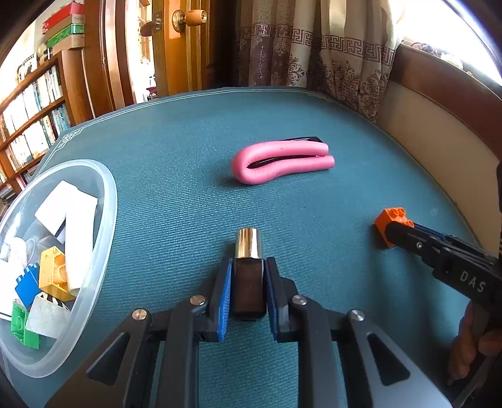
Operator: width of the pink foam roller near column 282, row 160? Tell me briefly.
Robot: Maybe 1.4 in.
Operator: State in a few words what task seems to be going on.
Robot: Gripping small objects on a table
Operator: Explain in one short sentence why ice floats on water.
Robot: Ice floats because it is less dense than liquid water.
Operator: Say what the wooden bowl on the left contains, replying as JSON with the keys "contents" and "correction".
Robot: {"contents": "toy building blocks", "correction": "The bowl is translucent plastic, not wooden."}
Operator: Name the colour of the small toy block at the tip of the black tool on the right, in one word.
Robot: Orange
